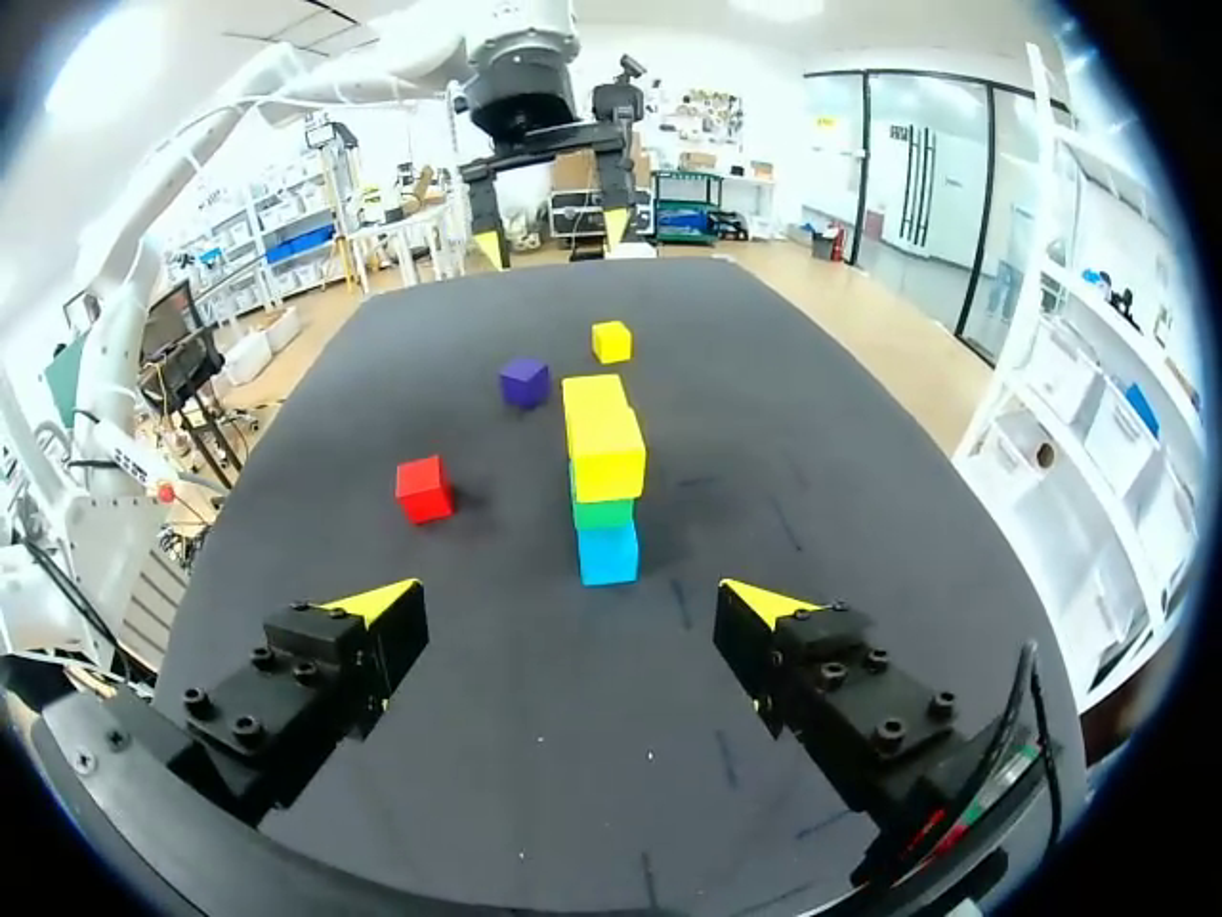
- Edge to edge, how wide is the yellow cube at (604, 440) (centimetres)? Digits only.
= 3.0
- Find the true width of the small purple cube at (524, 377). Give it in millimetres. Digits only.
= 41
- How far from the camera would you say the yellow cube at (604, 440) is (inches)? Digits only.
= 6.7
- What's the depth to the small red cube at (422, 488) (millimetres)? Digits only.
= 238
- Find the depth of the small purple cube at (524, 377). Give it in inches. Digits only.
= 12.8
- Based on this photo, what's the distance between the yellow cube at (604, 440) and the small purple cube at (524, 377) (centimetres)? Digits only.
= 17.4
